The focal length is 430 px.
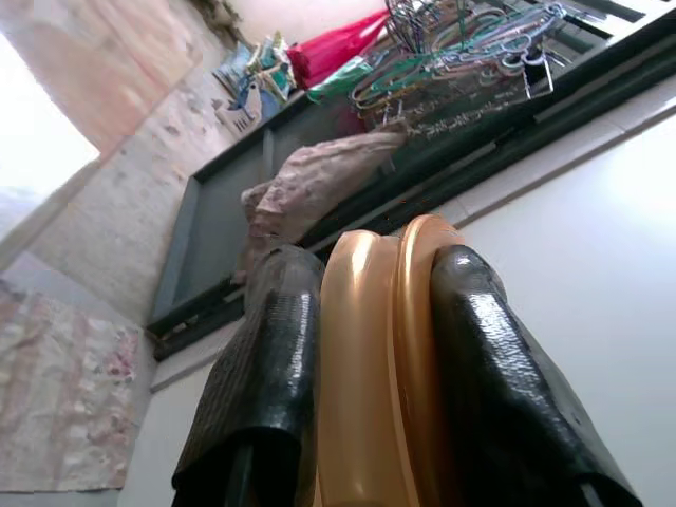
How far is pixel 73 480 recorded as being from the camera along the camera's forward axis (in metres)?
0.846

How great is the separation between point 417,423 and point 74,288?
1197 mm

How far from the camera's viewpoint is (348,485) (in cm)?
6.3

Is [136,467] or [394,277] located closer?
[394,277]

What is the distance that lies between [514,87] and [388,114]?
0.917ft

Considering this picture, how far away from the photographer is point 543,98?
86.3 cm

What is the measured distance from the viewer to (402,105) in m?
0.999

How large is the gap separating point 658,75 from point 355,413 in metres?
1.020

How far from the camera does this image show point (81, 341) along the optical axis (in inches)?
39.27

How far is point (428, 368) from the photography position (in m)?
0.068

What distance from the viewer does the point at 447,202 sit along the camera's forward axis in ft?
3.002

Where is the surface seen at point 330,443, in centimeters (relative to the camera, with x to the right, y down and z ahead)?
(-0.2, 2.9, 6.6)

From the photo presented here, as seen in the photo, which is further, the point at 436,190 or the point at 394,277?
the point at 436,190

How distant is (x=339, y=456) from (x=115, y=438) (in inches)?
43.27

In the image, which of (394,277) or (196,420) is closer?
(196,420)

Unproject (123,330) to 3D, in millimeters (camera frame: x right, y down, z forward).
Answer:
(-579, 200, 1113)

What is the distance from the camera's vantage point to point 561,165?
81.0cm

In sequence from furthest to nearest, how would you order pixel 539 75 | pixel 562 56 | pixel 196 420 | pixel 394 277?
1. pixel 562 56
2. pixel 539 75
3. pixel 394 277
4. pixel 196 420

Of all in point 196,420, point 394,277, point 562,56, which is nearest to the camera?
point 196,420

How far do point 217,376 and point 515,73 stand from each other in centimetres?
95.2

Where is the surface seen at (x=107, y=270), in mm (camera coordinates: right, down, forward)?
(-684, 50, 1226)

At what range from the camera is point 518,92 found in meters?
0.853

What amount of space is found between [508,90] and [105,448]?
114.5 cm
